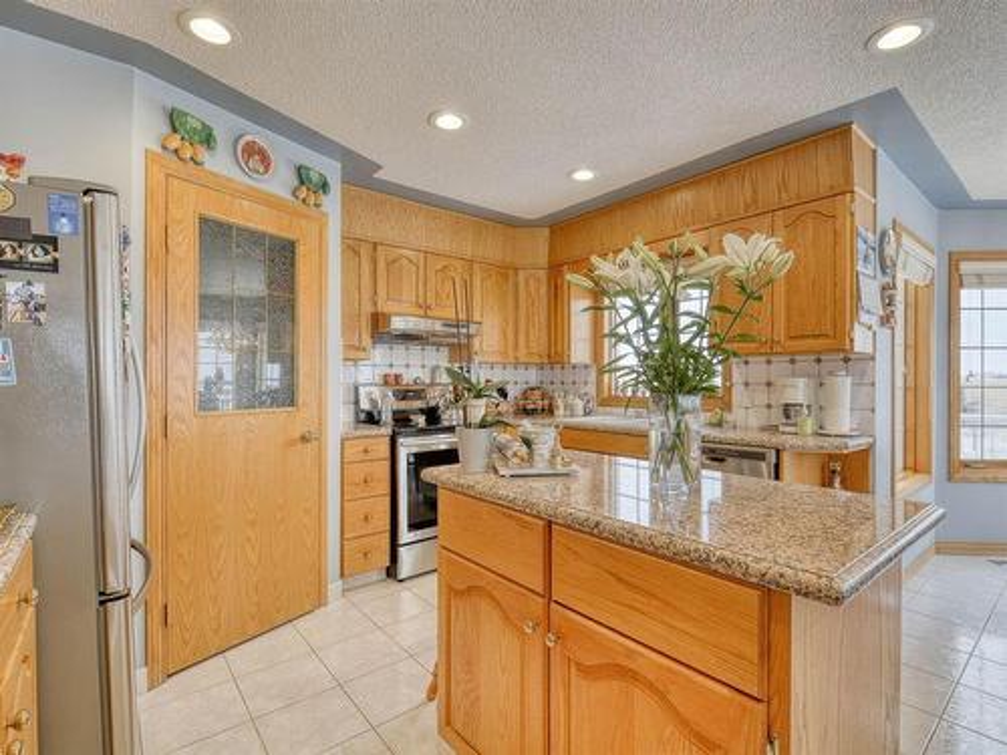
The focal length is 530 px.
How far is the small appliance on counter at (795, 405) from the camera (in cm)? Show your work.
Opposite edges: (795, 377), (797, 432)
Actual size ~ 31.1 cm
Size in pixels = sqrt((797 - 795)**2 + (432 - 377)**2) = 55 px
Distance = focal length * actual size / size in pixels = 530 * 31.1 / 55 = 299.7 cm
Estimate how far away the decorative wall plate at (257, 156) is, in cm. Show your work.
Opposite edges: (254, 135), (254, 178)
Actual size ~ 20.7 cm
Size in pixels = 178 - 135 = 43 px
Distance = focal length * actual size / size in pixels = 530 * 20.7 / 43 = 255.1 cm
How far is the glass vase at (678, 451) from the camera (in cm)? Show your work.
Opposite edges: (675, 395), (675, 495)
Actual size ~ 25.3 cm
Size in pixels = 495 - 395 = 100 px
Distance = focal length * actual size / size in pixels = 530 * 25.3 / 100 = 134.1 cm
